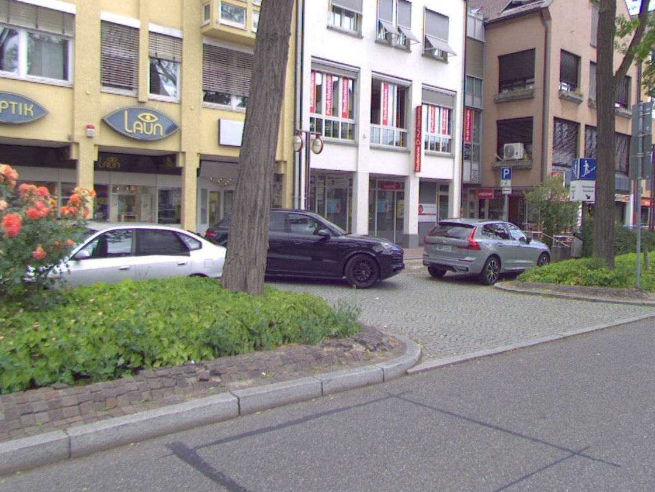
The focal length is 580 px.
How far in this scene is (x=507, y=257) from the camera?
1550 cm

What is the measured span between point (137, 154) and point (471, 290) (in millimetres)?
12394

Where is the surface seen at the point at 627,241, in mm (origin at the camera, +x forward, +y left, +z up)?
(19299, -10064, 147)

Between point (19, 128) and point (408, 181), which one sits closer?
point (19, 128)

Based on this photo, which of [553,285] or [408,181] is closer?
[553,285]

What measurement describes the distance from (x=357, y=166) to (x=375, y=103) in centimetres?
524

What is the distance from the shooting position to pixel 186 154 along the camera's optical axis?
18.4 meters

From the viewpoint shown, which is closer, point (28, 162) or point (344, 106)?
point (28, 162)

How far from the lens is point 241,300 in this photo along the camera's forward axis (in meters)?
6.42

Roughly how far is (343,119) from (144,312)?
18.3 metres

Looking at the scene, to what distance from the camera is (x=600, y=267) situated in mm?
12906

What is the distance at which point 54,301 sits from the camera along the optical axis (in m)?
5.28

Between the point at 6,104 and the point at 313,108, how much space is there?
10431 mm

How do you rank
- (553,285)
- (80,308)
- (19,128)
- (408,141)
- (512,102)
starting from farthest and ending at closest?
(512,102) > (408,141) > (19,128) > (553,285) > (80,308)

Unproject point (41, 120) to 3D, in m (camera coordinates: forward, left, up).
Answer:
(15.74, 7.73, 3.28)

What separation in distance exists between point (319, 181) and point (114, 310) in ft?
68.3

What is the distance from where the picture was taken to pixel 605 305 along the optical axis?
10.7 metres

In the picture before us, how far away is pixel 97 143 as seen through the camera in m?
16.8

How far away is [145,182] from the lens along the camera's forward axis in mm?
20168

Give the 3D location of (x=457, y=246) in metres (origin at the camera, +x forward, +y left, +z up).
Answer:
(14.90, -3.36, -0.01)

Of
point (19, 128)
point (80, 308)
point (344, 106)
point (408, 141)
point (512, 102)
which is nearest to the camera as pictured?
point (80, 308)

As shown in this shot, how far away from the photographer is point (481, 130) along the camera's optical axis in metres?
30.4

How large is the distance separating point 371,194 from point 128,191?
11852 mm
